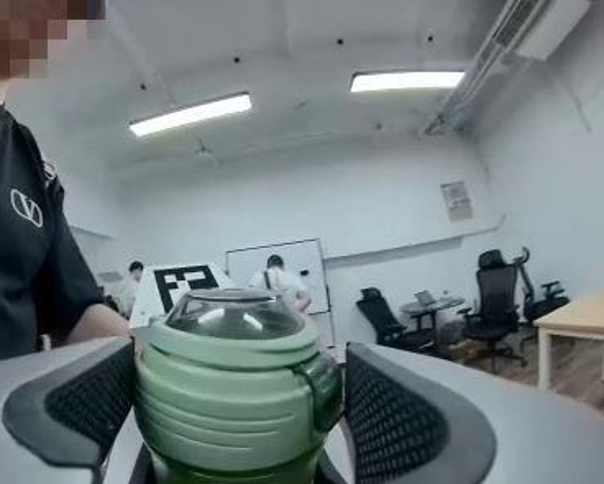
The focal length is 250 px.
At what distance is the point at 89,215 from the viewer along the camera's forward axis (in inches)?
100.22

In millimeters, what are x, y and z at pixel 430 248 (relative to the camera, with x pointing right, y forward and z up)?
(1831, 3489, -105)

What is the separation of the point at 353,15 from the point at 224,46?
131.2 cm

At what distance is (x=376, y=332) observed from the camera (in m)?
2.978

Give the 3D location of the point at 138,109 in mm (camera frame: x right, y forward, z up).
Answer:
(-1907, 2312, 1631)

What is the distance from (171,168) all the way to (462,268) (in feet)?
14.963

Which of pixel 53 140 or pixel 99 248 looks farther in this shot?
pixel 99 248

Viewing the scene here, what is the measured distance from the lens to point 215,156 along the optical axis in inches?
130.03

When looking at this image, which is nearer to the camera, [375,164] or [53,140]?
[53,140]

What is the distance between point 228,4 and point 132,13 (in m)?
0.857

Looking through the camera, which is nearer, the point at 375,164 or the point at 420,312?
the point at 420,312

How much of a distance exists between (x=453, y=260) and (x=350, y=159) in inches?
81.12

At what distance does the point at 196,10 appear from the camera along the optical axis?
148.2 centimetres

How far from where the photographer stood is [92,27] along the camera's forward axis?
47.12 inches

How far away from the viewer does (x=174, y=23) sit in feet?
5.014

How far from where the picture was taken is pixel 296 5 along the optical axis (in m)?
1.705

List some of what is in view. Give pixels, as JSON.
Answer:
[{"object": "lid", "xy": [227, 389]}]

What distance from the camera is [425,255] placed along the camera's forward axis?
11.400 ft
